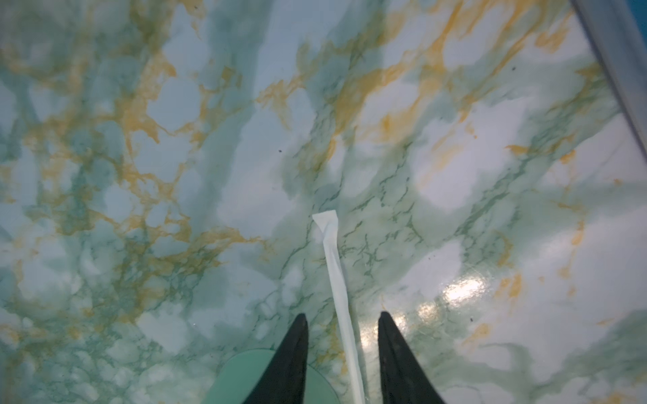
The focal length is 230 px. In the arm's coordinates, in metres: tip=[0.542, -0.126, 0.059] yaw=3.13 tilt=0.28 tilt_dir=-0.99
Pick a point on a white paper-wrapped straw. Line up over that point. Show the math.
White paper-wrapped straw: at (337, 272)
Spot straight below the gripper: (348, 271)
Gap right in the picture ≈ -0.006 m
Gap up in the picture ≈ -0.001 m
Picture right, in the arm's axes = (cos(yaw), sin(yaw)) = (cos(3.13), sin(3.13)) = (-1.000, 0.012)
Picture up, in the arm's axes = (-sin(yaw), cos(yaw)) = (-0.012, -1.000)
Move = gap right × picture right + gap up × picture up = -0.006 × (-1.000, 0.012) + (-0.001) × (-0.012, -1.000) = (0.006, 0.001) m
Goal = tip + move = (0.542, -0.126) + (0.006, 0.001) = (0.548, -0.125) m
Length of the move = √(0.006² + 0.001²) = 0.006 m
Lined up to begin with (within 0.02 m)? 0.006 < 0.02, so yes
